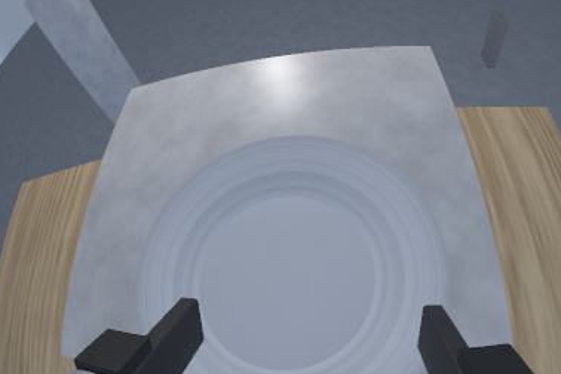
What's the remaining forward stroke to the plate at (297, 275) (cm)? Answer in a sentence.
The forward distance from the fingertips along the gripper's axis to the plate at (297, 275) is 10.1 cm.
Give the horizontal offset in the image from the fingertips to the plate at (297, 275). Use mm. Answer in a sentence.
The side offset from the fingertips to the plate at (297, 275) works out to 16 mm to the left.
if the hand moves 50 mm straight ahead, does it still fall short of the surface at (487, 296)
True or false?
True
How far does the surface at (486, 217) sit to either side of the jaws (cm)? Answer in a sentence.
Measured left/right from the fingertips, the surface at (486, 217) sits 14.1 cm to the right.
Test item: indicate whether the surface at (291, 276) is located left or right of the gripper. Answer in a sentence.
Compared with the jaws, the surface at (291, 276) is off to the left.
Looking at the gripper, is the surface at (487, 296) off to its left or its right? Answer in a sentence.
Measured against the claw, the surface at (487, 296) lies right.
